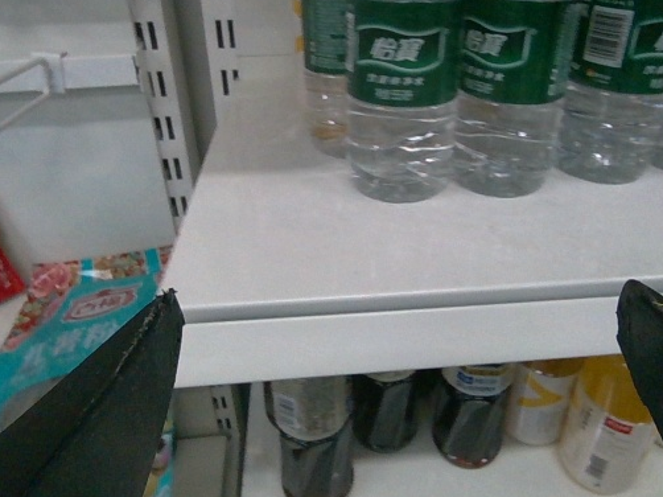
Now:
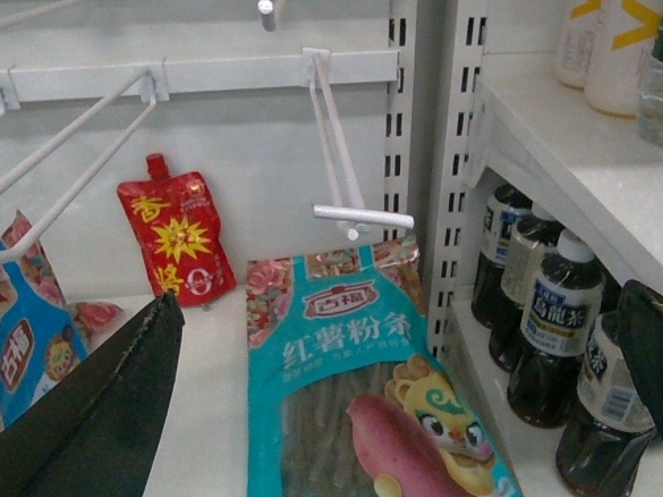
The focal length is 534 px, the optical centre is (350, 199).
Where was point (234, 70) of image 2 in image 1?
out of view
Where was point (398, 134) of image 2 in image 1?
[171, 137]
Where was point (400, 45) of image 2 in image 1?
[151, 49]
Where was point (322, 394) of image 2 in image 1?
[29, 400]
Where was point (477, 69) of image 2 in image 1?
[235, 72]
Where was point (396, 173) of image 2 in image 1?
[178, 176]
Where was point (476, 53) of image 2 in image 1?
[230, 56]
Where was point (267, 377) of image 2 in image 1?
[0, 381]
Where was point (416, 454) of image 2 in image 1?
hidden
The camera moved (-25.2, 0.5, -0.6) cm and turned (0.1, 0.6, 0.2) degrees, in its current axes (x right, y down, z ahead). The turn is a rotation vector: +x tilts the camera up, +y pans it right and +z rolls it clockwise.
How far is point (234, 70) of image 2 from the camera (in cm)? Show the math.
Same point in image 1: out of view, so can't triangulate
Estimated depth ≈ 48.1 cm
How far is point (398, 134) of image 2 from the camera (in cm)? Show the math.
Same point in image 1: (171, 137)
Lens distortion: small
Without the rotation = (171, 137) rotated by (-0.1, -0.6, -0.2) degrees = (165, 138)
Disparity in x = 165 − 398 = -233 px
Pixels from centre = 165 − 350 = -185 px
Depth = (focal length × move right − pixels from centre × move ahead) / disparity = (534 × (-25.2) − (-185) × (-0.6)) / (-233) = (-13456.8 − 111) / (-233) = -13567.8 / (-233) = 58.2 cm
